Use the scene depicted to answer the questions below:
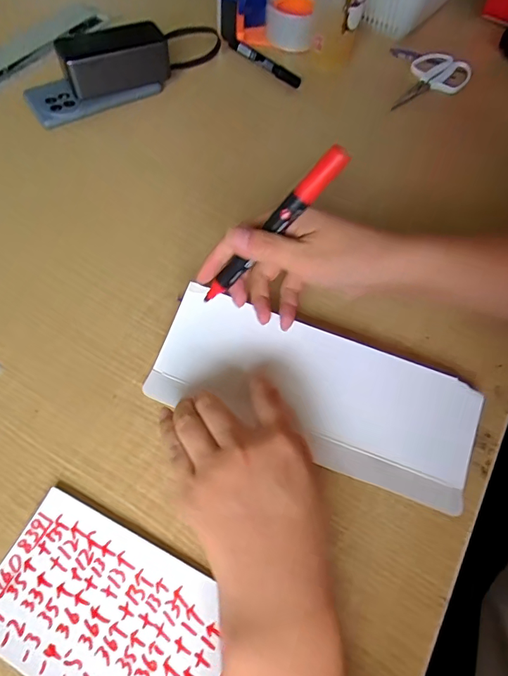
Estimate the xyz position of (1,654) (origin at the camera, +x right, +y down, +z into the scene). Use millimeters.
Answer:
(-174, 218, 285)

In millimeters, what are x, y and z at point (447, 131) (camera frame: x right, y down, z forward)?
(448, -479, 960)

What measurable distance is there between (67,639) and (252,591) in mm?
155

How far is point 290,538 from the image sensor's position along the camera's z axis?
0.25m

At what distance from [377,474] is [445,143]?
958 millimetres

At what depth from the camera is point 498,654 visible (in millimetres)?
358

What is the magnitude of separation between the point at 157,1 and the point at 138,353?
2.775 feet

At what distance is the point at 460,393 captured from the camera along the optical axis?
370 millimetres

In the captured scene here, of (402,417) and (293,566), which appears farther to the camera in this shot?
(402,417)

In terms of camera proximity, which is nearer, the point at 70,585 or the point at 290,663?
the point at 290,663

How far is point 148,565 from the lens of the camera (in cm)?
31.1

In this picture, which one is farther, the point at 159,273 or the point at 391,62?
the point at 391,62

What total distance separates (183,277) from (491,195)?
4.084 ft

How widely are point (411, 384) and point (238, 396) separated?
0.16 metres

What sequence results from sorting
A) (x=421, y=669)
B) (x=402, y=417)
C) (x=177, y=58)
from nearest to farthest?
(x=421, y=669)
(x=402, y=417)
(x=177, y=58)

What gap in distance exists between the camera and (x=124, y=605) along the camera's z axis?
11.82 inches

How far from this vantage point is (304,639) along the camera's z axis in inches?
9.04

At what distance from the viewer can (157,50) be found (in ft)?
1.70

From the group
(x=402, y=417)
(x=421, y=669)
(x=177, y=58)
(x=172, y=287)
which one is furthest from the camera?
(x=177, y=58)

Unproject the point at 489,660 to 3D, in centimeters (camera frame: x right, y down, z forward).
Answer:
(21.1, 29.0, 37.1)

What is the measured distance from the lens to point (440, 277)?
0.34 meters

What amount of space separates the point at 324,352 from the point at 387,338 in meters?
0.08

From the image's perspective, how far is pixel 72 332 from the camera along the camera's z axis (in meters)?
0.40
